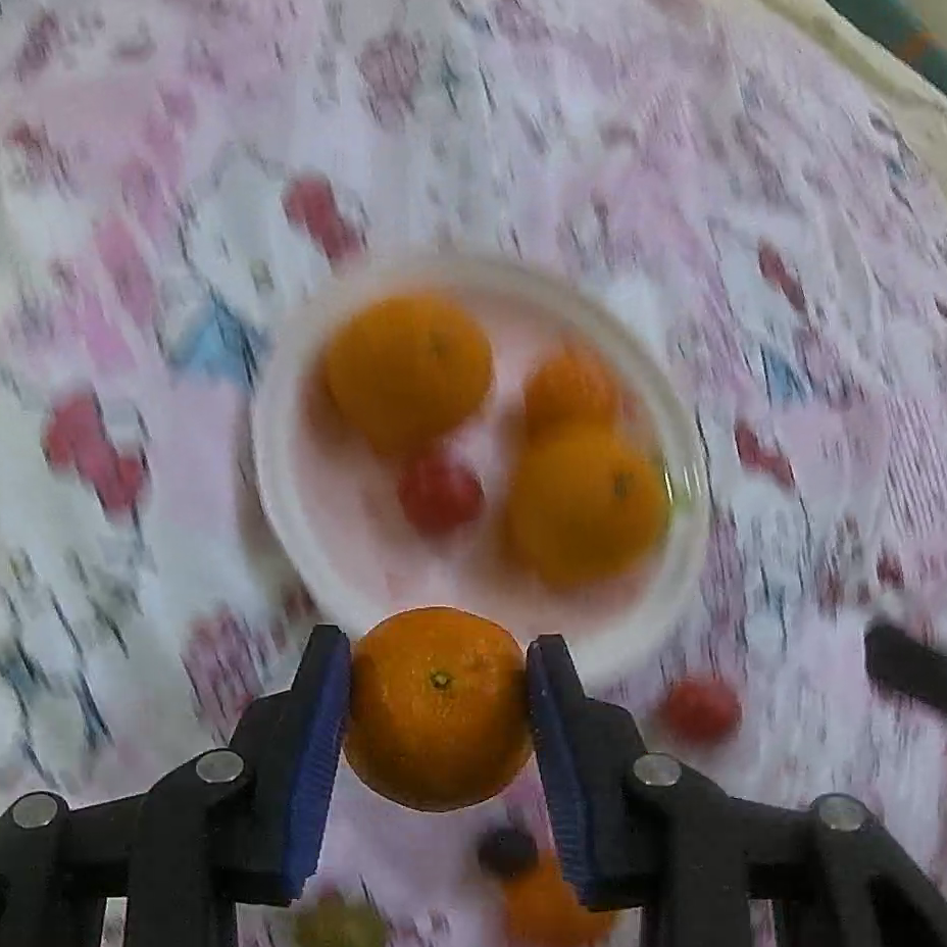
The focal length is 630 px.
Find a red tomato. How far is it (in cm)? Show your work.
Position in the image: (440, 493)
Opposite edges: (421, 455), (457, 527)
Size in the image = √((457 − 421)² + (527 − 455)²) = 80 px
Actual size ≈ 3.0 cm
Distance from the camera = focal length × actual size / size in the image = 630 × 3.0 / 80 = 23.6 cm
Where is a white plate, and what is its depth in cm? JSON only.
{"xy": [610, 645], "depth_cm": 23.5}
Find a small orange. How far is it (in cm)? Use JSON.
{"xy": [440, 695], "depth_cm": 11.3}
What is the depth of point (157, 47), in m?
0.26
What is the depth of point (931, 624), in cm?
32.5
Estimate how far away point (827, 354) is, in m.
0.37
